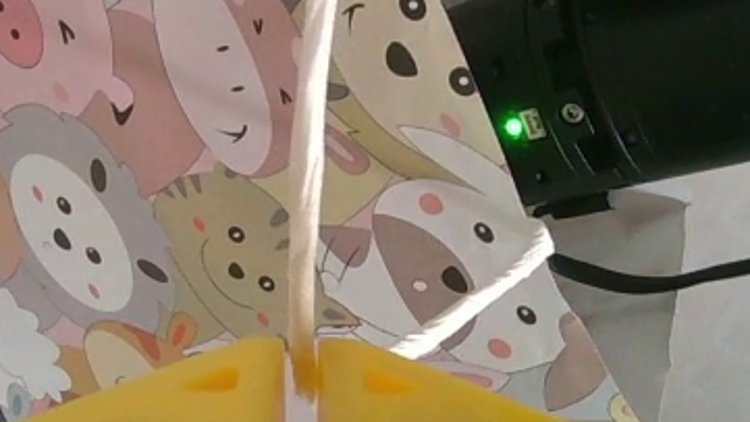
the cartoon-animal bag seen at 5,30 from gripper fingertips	129 millimetres
